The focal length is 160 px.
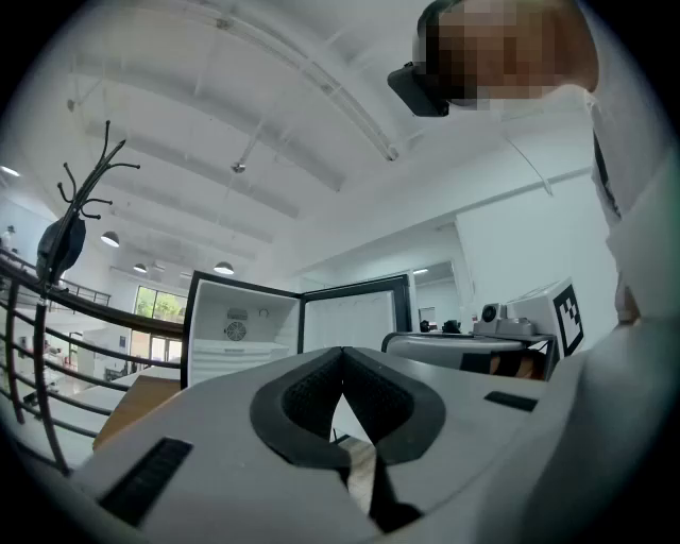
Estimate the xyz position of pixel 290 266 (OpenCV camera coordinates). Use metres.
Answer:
(-1.507, -0.155, 4.628)

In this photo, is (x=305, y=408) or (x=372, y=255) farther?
(x=372, y=255)

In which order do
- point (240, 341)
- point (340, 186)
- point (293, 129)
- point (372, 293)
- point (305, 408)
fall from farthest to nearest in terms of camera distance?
point (340, 186) → point (293, 129) → point (240, 341) → point (372, 293) → point (305, 408)

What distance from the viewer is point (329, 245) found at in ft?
12.410

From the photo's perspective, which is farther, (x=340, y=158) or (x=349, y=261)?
(x=349, y=261)

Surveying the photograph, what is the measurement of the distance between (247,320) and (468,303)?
3.316 meters

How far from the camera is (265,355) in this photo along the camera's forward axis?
0.806 m

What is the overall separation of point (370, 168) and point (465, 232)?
2584 millimetres

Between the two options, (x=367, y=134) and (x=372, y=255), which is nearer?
(x=367, y=134)

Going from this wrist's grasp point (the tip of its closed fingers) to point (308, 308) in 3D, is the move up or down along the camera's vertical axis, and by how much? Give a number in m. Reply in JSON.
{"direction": "down", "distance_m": 0.130}

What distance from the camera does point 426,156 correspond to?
2.533m

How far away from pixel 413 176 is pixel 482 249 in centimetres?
182.0

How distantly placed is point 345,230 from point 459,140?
9.783 feet

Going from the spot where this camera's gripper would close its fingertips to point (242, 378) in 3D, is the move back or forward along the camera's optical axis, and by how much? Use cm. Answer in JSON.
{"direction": "back", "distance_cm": 5.0}

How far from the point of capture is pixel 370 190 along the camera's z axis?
3.295 meters

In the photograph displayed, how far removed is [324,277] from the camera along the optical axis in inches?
183.92

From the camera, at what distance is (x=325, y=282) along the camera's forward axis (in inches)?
183.32

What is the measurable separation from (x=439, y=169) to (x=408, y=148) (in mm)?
931

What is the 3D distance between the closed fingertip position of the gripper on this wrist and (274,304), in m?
0.843

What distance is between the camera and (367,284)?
2.001 ft

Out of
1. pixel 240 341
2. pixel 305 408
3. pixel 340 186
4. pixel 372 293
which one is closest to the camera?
pixel 305 408

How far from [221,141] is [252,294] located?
3691mm

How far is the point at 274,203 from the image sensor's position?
4.091 metres

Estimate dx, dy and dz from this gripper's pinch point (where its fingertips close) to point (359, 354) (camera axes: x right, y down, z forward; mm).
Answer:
(3, -1, -16)

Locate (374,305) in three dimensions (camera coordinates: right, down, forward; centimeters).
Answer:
(12.2, 12.6, 57.7)

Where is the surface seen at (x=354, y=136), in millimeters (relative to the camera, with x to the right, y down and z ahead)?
(257, -2708, 2658)

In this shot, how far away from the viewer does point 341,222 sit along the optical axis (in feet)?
12.022
